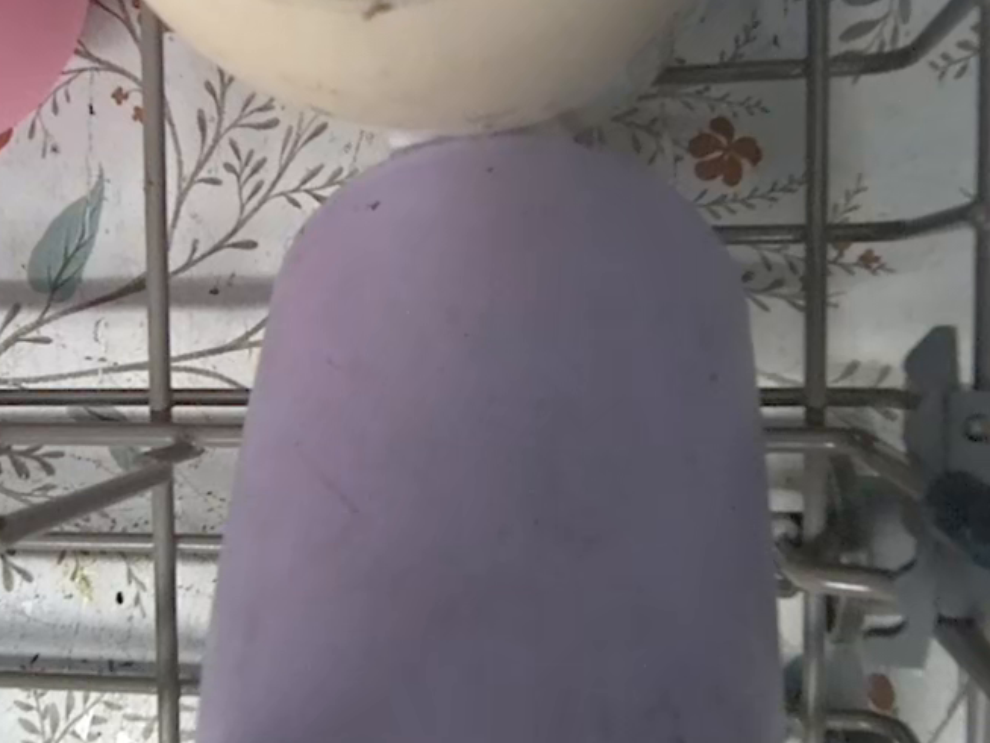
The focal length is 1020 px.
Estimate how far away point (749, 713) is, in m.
0.101
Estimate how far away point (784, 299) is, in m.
0.227
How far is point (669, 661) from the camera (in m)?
0.098
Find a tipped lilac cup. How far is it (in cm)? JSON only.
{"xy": [484, 579], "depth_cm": 9.9}
